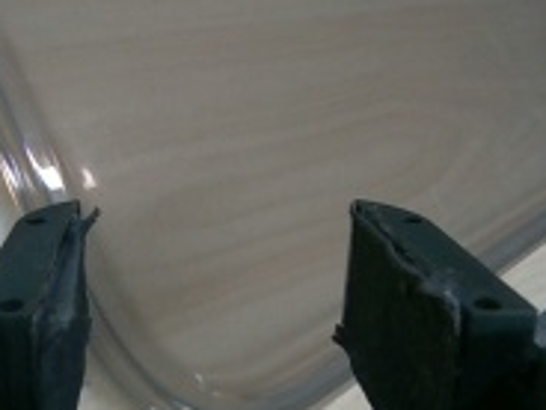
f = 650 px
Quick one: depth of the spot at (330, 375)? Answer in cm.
about 15.3 centimeters
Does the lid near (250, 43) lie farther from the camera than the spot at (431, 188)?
no
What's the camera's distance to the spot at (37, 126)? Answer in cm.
about 12.7 centimeters
